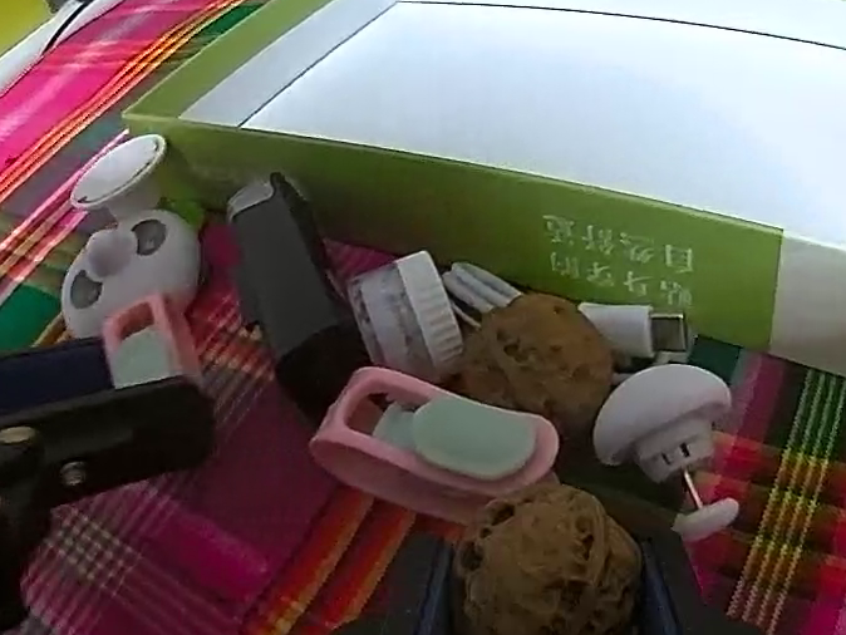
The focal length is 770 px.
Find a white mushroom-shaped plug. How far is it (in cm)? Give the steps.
Location: (663, 414)
Edge pixels: (599, 458), (713, 450)
Span in the image = √((713 - 599)² + (458 - 450)²) = 114 px
Physical span ≈ 2.0 cm
Distance = focal length · physical span / span in the image = 770 · 2.0 / 114 = 13.5 cm
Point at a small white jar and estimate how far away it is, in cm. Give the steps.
Location: (406, 308)
Edge pixels: (364, 342), (455, 306)
Span in the image = √((455 - 364)² + (342 - 306)²) = 98 px
Physical span ≈ 2.0 cm
Distance = focal length · physical span / span in the image = 770 · 2.0 / 98 = 15.7 cm
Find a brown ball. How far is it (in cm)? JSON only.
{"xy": [544, 602], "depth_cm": 10.2}
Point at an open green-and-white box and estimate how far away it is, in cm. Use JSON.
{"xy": [619, 264], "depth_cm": 16.1}
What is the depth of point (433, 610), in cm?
9.8
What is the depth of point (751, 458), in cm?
14.5
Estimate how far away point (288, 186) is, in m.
0.186
